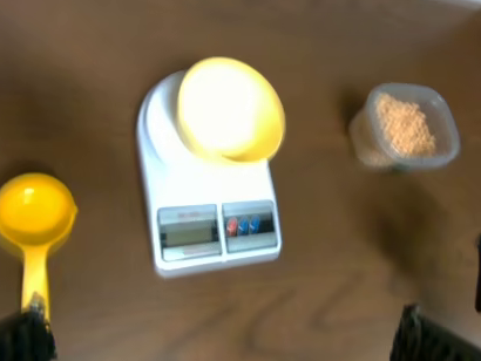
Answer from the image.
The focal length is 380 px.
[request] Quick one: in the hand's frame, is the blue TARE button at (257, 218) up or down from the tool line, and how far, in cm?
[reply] down: 13.8
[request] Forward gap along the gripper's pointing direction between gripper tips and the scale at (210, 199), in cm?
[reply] 30.2
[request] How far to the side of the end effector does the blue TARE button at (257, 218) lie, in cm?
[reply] right: 3.7
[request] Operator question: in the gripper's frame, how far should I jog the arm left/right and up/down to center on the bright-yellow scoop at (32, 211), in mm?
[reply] left: 177 and down: 90
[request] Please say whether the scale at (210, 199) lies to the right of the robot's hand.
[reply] no
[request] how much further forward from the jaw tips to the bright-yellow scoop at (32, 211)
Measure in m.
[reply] 0.238
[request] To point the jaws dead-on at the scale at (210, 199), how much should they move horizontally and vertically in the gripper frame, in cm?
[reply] left: 1.5 and down: 10.9
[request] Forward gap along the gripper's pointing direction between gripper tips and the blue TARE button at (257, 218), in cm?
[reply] 31.3
